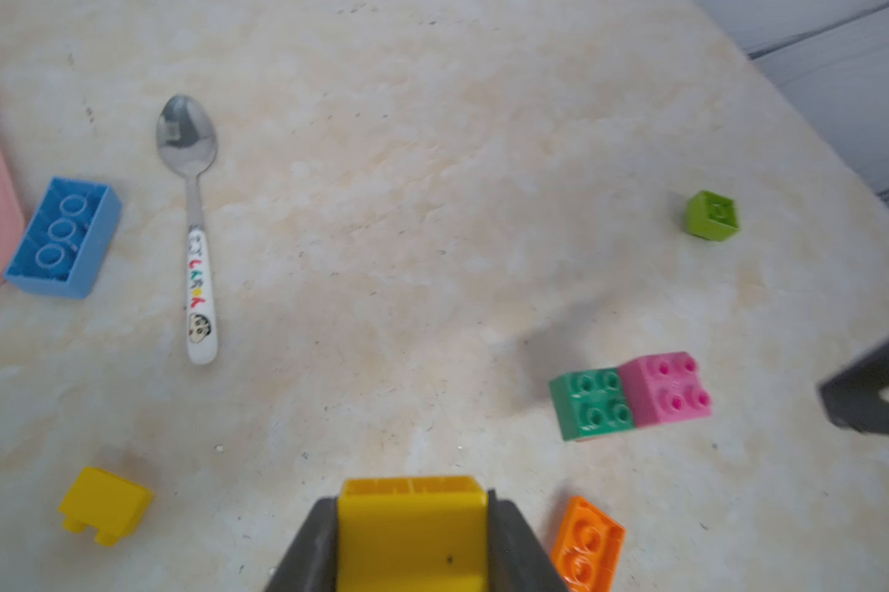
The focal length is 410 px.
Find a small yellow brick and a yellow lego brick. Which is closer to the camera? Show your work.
Small yellow brick: pixel (105, 503), depth: about 20.9 cm
Yellow lego brick: pixel (412, 548), depth: about 8.4 cm
Depths: 8.4 < 20.9
Closer: yellow lego brick
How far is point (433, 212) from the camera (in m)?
0.337
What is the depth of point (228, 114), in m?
0.344
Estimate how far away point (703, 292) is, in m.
0.353
